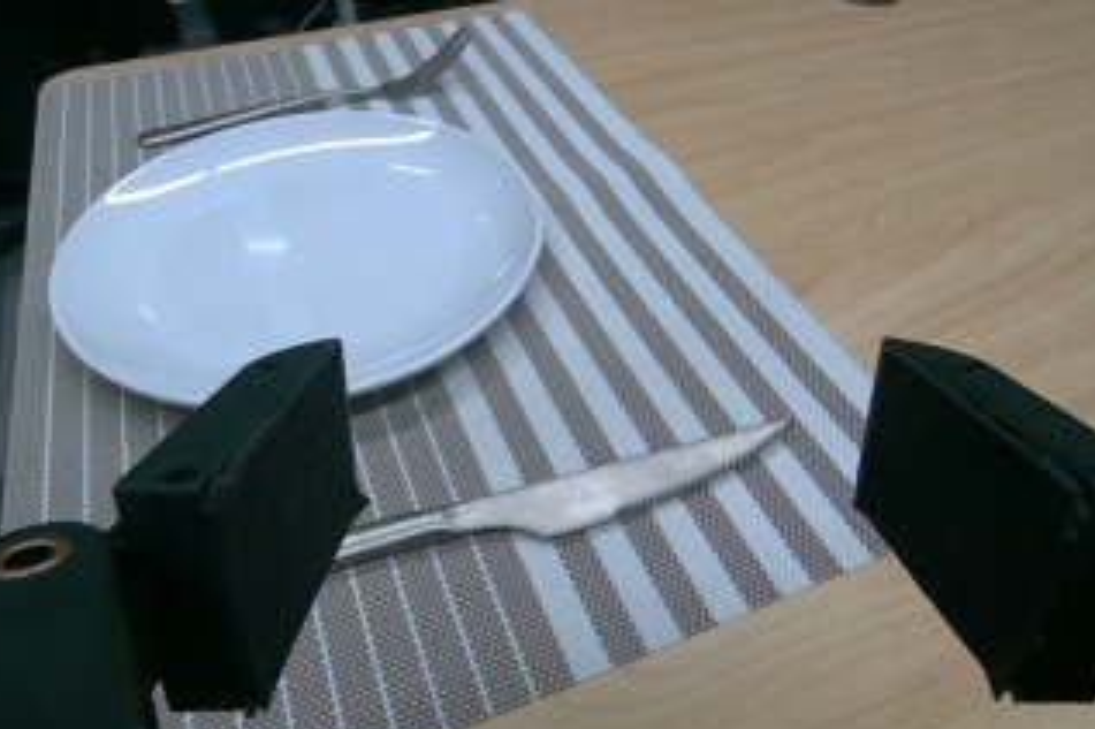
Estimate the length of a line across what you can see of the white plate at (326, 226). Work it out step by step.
Physical span ≈ 19.8 cm
Edge pixels: (54, 271), (541, 239)
Span in pixels = √((541 - 54)² + (271 - 239)²) = 488 px
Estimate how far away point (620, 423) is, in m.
0.271
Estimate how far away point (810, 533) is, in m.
0.242
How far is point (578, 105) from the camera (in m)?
0.430
